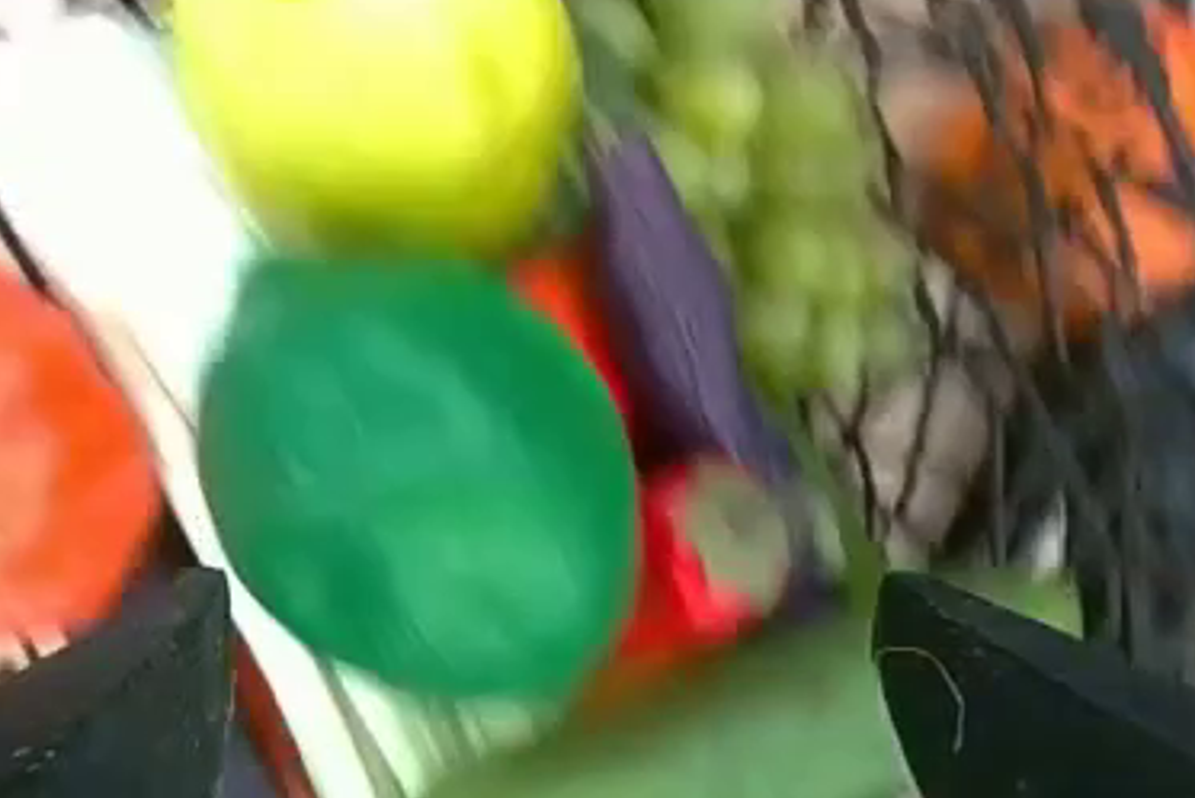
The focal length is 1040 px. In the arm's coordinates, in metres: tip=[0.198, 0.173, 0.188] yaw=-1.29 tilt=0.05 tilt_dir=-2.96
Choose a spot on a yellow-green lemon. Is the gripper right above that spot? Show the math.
Yellow-green lemon: at (370, 36)
Spot straight below the gripper: (548, 432)
Error right in the picture ≈ -0.026 m
Error up in the picture ≈ 0.053 m
Picture right, in the arm's axes = (cos(yaw), sin(yaw)) = (cos(-1.29), sin(-1.29)) = (0.277, -0.961)
Picture up, in the arm's axes = (-sin(yaw), cos(yaw)) = (0.961, 0.277)
Move = error right * picture right + error up * picture up = -0.026 * (0.277, -0.961) + 0.053 * (0.961, 0.277) = (0.044, 0.040) m
Goal = tip + move = (0.198, 0.173) + (0.044, 0.040) = (0.242, 0.213) m
Length of the move = sqrt(0.044^2 + 0.040^2) = 0.059 m
Lined up (within 0.02 m)? 0.059 >= 0.02, so no
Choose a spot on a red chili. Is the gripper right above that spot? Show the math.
Red chili: at (690, 572)
Spot straight below the gripper: (548, 432)
Error right in the picture ≈ 0.029 m
Error up in the picture ≈ -0.040 m
Picture right, in the arm's axes = (cos(yaw), sin(yaw)) = (cos(-1.29), sin(-1.29)) = (0.277, -0.961)
Picture up, in the arm's axes = (-sin(yaw), cos(yaw)) = (0.961, 0.277)
Move = error right * picture right + error up * picture up = 0.029 * (0.277, -0.961) + (-0.040) * (0.961, 0.277) = (-0.030, -0.039) m
Goal = tip + move = (0.198, 0.173) + (-0.030, -0.039) = (0.168, 0.134) m
Length of the move = sqrt((-0.030)^2 + (-0.039)^2) = 0.049 m
Lined up (within 0.02 m)? 0.049 >= 0.02, so no
